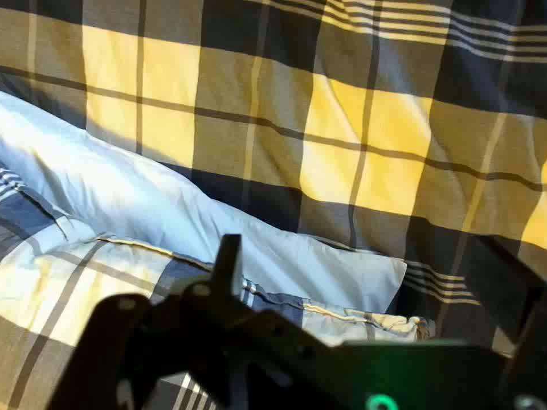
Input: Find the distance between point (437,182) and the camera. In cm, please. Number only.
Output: 52.3
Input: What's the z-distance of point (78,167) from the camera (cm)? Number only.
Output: 51.1
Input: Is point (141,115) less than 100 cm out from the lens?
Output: Yes
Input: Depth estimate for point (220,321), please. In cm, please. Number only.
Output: 9.9
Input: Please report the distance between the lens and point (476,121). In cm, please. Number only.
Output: 49.6
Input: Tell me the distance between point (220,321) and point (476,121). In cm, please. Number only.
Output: 48.7
